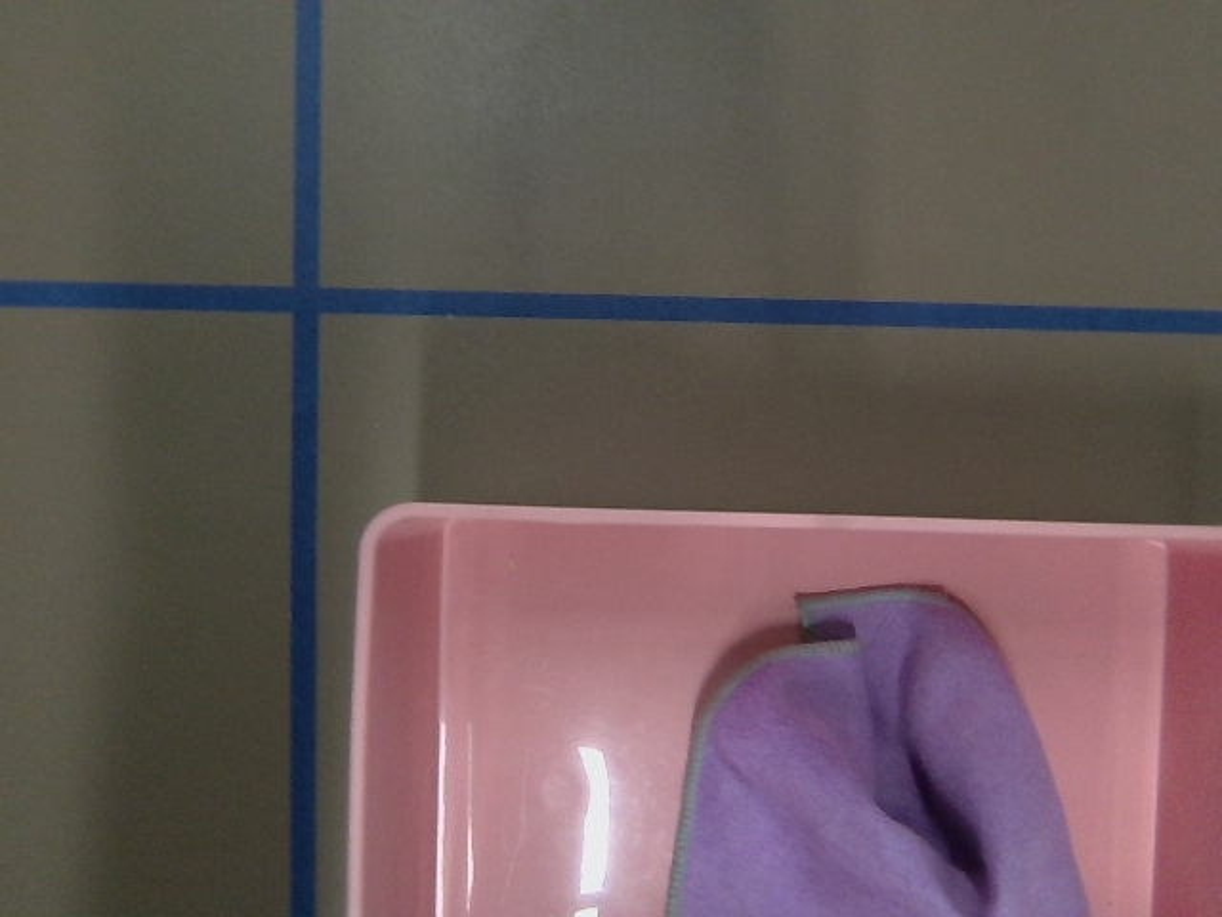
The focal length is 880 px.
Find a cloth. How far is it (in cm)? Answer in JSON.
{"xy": [898, 826], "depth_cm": 29.0}
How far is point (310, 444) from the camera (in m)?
0.348
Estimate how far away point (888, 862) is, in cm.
28.9
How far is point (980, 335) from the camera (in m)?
0.361
